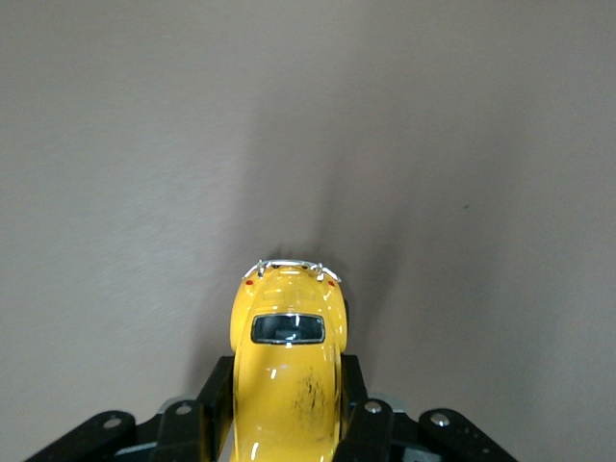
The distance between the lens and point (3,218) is 16.6 cm.
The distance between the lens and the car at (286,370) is 13.6 cm.
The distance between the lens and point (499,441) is 18.9 cm.
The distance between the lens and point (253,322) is 14.2 cm.
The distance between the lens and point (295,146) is 17.8 cm.
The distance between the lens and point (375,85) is 18.2 cm.
